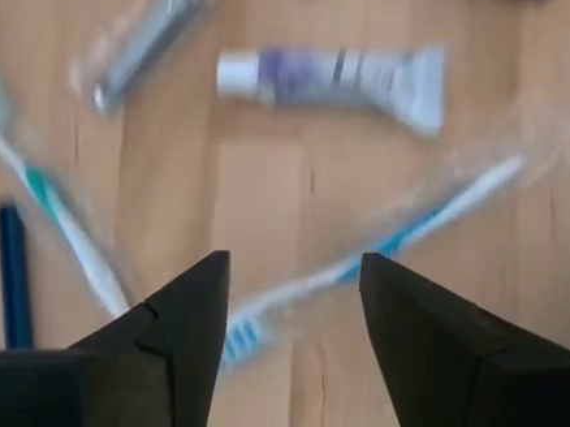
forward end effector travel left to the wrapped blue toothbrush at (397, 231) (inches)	2.7
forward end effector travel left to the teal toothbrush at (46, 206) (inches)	3.8
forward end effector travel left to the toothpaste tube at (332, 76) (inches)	3.5
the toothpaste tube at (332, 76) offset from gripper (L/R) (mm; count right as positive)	+19
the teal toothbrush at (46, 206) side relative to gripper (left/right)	left
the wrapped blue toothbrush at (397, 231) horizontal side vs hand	right
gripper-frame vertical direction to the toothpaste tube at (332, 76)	up
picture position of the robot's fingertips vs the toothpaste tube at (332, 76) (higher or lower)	lower
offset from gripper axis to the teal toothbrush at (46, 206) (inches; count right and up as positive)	-4.6, -0.9
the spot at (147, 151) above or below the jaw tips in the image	above
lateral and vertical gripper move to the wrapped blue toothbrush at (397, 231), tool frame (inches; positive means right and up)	+1.8, -0.9
